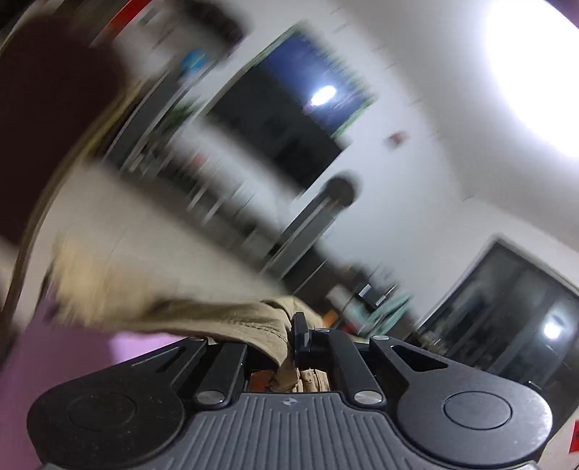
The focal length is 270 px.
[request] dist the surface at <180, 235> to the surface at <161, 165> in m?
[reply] 0.72
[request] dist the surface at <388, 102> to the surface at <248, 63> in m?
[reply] 1.54
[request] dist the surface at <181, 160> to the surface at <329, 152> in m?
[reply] 1.44
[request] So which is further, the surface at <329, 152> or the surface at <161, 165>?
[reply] surface at <329, 152>
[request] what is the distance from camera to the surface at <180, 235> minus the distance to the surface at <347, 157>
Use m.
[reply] -0.69
